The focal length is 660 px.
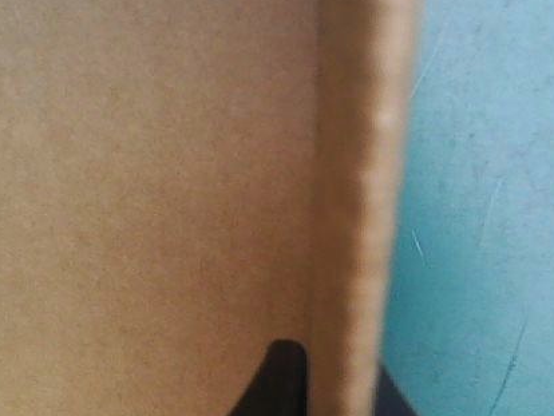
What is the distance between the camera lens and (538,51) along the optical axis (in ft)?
0.74

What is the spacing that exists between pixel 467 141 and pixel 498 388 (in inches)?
3.50

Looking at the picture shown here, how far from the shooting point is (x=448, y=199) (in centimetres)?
23.2

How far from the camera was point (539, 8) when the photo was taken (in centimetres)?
22.5

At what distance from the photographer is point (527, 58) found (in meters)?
0.23

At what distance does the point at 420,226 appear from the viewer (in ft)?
0.77

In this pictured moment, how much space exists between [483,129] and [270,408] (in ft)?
0.54

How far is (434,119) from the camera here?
0.23 metres

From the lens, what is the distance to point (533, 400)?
230 millimetres

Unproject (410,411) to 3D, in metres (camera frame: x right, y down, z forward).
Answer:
(0.018, 0.028, 0.091)

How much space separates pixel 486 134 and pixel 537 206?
3.1cm

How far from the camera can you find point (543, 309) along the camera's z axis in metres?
0.23

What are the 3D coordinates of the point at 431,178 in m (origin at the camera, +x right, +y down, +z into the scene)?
(0.055, -0.010, 0.233)

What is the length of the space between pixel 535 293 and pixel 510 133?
5.7 cm

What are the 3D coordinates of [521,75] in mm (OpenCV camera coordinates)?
(85, -46, 226)

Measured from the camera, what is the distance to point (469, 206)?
0.23 m

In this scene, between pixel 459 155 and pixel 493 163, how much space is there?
0.039 feet
